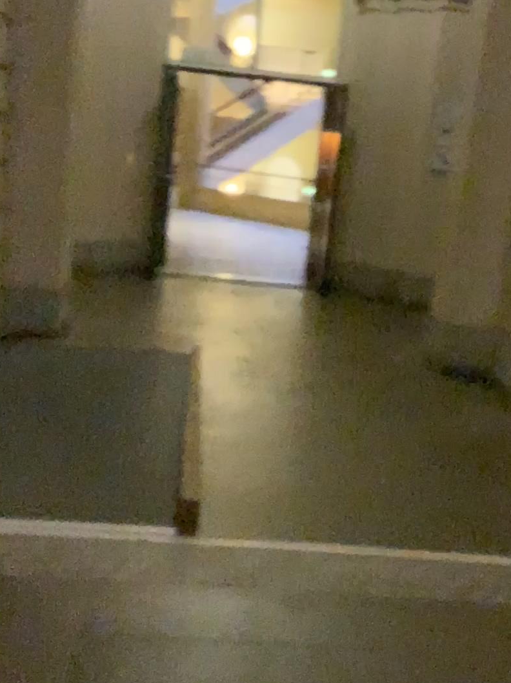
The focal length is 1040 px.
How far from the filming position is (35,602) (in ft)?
7.65

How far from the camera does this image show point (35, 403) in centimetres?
436

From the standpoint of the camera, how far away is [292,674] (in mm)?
2106

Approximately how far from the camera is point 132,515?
121 inches

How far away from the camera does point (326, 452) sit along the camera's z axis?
16.3 ft

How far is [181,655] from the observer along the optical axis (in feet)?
7.05

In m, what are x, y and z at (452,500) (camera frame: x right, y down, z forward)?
(0.86, 0.70, 4.52)

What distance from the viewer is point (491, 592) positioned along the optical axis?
8.51ft

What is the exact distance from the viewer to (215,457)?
471 cm

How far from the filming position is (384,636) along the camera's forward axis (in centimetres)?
230
